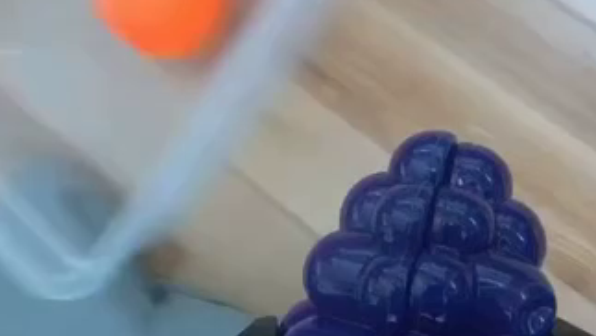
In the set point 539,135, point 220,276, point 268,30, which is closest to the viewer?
point 268,30

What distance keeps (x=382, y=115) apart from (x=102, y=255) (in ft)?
0.375

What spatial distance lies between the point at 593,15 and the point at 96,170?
218 millimetres

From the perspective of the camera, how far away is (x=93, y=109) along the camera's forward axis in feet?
0.950

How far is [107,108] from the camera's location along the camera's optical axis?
0.939 feet

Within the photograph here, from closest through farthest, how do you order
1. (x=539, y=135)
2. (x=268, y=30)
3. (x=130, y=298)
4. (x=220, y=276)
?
(x=268, y=30) < (x=539, y=135) < (x=130, y=298) < (x=220, y=276)

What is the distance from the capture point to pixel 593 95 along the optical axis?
20.5cm

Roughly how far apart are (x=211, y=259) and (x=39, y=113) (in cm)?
11.3

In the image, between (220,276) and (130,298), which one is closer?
(130,298)

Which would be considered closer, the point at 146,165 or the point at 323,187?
the point at 323,187

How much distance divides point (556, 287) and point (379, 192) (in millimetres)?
143

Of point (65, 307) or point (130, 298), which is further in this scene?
point (65, 307)

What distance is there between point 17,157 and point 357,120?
0.499ft

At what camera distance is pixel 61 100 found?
0.297 m

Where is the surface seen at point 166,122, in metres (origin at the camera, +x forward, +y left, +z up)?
(0.273, 0.057, 0.019)

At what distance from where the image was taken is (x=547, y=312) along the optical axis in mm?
82

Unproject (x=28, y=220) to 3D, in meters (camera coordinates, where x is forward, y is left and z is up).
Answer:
(0.235, 0.101, -0.021)

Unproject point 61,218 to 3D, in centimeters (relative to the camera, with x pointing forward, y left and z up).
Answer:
(25.1, 9.5, -2.1)

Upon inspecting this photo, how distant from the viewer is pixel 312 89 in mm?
247

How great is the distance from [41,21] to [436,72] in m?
0.191

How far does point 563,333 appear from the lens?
90mm

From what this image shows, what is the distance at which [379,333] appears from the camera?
8.2 centimetres

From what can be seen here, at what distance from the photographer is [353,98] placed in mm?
240
